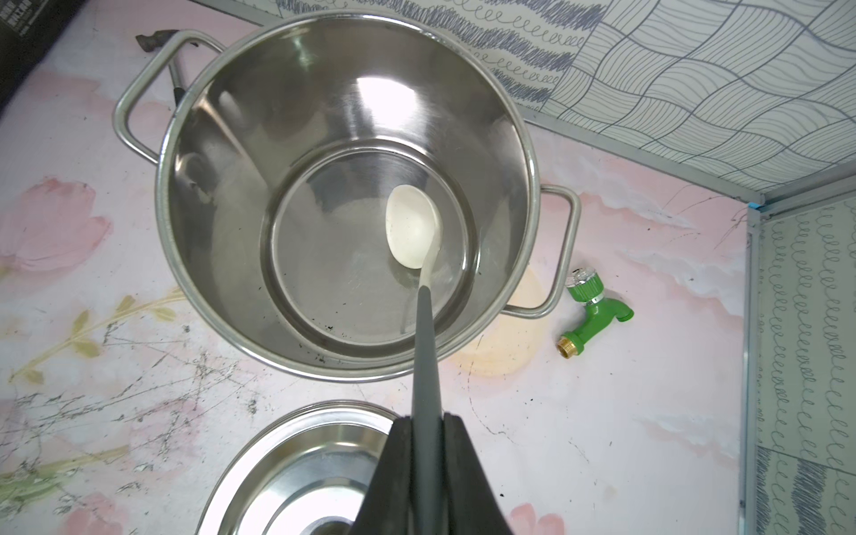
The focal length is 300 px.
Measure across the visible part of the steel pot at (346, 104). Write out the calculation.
Physical size ≈ 26.2 cm
Edge pixels: (165, 255), (516, 109)
Size in the image = √((516 - 165)² + (255 - 109)²) = 380 px
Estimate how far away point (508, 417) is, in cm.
34.8
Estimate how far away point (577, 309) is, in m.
0.383
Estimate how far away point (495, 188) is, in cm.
29.6
